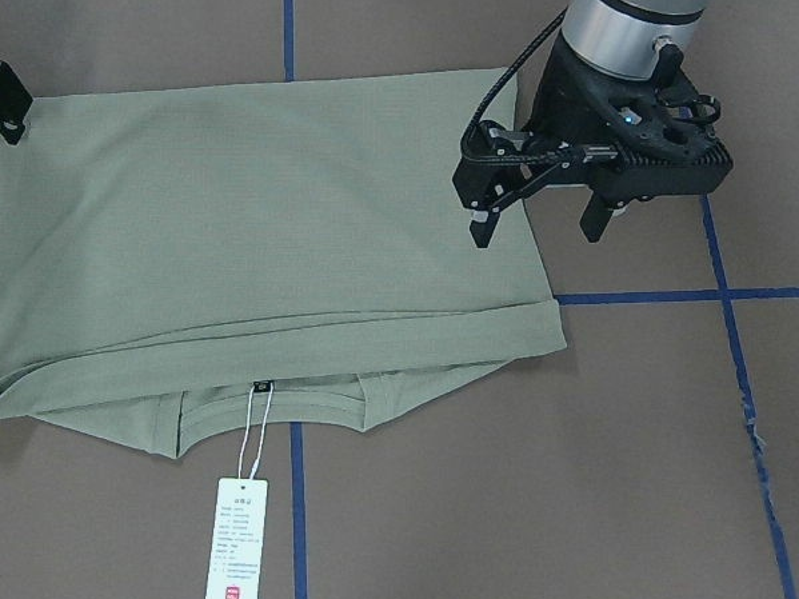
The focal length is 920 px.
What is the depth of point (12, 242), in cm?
83.2
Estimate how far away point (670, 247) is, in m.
0.879
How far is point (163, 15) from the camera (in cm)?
96.0
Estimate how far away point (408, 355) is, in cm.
81.6
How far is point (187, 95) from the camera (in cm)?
88.9
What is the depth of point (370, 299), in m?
0.837
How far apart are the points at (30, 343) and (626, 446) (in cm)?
52.6
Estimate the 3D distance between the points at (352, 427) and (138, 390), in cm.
18.6
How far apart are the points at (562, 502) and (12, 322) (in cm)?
49.3
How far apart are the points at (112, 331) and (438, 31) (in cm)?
44.8
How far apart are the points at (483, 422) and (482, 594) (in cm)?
13.7
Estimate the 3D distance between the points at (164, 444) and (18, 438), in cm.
12.6
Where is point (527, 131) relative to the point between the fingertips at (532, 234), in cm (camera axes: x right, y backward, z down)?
-1.7, 7.2, -7.3
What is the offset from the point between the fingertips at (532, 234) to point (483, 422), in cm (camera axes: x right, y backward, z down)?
-2.2, -10.7, 16.9
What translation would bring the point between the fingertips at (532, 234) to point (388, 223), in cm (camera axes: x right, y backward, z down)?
-10.2, -17.5, -0.1
